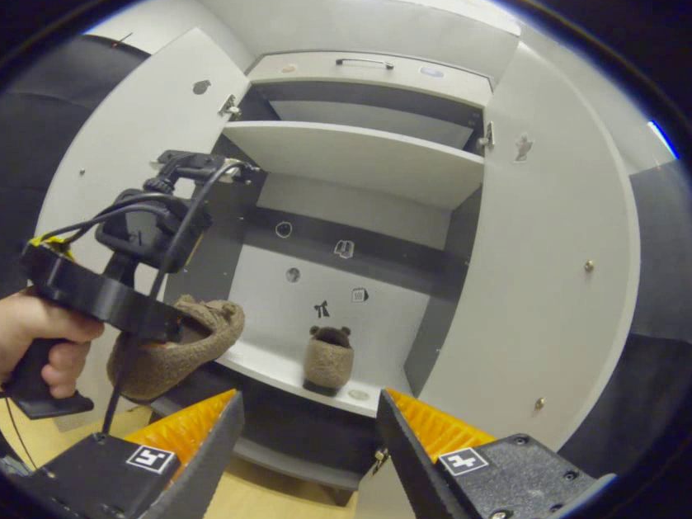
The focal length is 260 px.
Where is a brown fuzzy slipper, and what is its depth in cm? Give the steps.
Pixel: (329, 350)
Opposite edges: (306, 354), (352, 359)
Size in pixels = √((352 − 306)² + (359 − 354)²) = 46 px
Physical size ≈ 6.8 cm
Distance from the camera = focal length × physical size ÷ size in pixels = 260 × 6.8 ÷ 46 = 38.4 cm
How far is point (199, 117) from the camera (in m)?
0.32
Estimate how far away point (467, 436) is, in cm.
8.0
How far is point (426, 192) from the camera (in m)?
0.48
